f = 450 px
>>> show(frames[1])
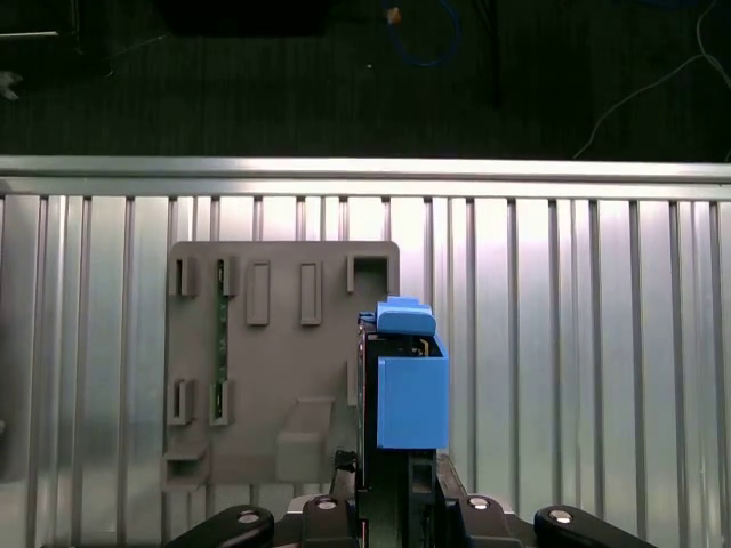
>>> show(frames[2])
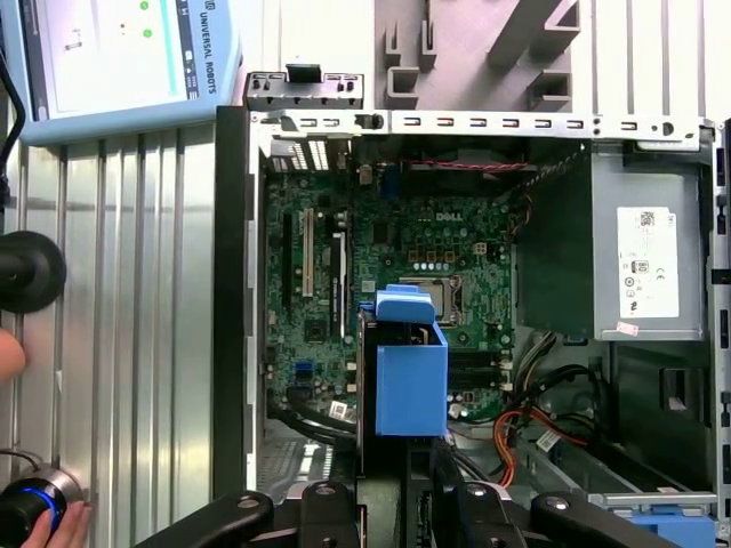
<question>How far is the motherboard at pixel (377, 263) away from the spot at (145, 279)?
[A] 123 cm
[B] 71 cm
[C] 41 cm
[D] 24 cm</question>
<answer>D</answer>
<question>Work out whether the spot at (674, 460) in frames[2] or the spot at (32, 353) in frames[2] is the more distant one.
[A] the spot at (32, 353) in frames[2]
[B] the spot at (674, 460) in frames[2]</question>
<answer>A</answer>
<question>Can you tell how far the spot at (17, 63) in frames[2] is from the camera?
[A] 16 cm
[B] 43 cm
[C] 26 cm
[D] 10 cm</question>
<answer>B</answer>
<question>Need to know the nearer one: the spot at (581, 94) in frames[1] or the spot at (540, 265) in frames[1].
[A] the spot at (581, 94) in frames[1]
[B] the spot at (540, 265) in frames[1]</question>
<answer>B</answer>
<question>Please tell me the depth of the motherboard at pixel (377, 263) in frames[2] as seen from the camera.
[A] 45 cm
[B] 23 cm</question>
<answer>A</answer>
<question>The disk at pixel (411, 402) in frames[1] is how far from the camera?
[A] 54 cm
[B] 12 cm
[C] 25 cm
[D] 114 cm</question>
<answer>B</answer>
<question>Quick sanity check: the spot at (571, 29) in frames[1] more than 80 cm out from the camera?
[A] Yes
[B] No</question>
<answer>A</answer>
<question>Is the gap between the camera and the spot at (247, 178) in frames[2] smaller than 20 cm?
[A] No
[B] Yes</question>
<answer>A</answer>
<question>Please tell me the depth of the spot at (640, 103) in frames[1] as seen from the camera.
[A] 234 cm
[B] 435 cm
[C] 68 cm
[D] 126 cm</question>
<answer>D</answer>
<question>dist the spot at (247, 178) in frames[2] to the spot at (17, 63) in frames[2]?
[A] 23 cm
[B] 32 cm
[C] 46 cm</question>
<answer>B</answer>
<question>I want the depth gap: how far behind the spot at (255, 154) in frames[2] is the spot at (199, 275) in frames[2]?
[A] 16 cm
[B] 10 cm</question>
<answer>A</answer>
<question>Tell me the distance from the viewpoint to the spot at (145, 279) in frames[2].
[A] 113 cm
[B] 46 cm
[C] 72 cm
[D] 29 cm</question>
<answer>B</answer>
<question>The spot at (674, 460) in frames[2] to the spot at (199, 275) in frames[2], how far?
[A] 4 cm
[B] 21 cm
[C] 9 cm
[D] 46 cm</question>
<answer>D</answer>
